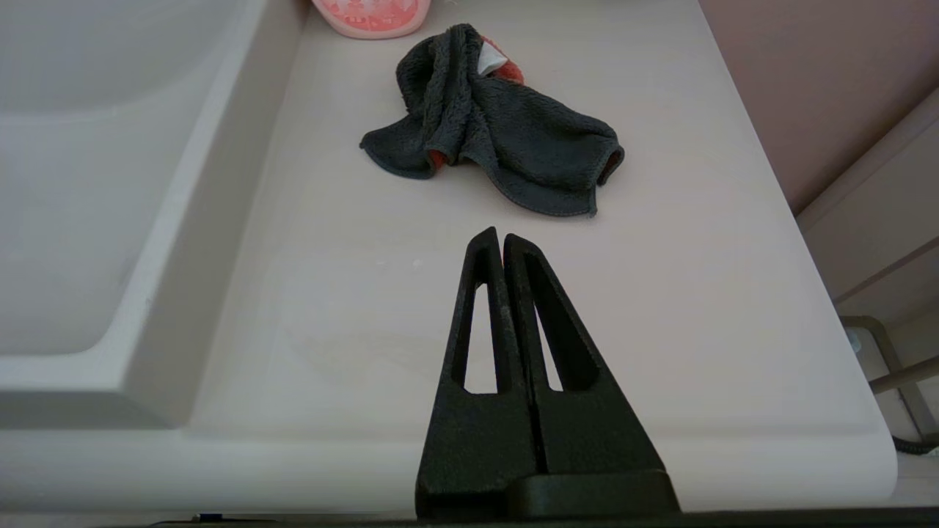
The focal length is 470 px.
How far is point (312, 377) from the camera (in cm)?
26.3
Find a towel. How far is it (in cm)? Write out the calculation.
Pixel: (499, 125)
Endpoints: (397, 81), (599, 186)
Size in pixels = √((599 - 397)² + (186 - 81)²) = 228 px
Physical size ≈ 16.7 cm
Depth = focal length × physical size / size in pixels = 470 × 16.7 / 228 = 34.4 cm
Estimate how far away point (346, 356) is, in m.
0.270
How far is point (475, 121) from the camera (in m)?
0.320
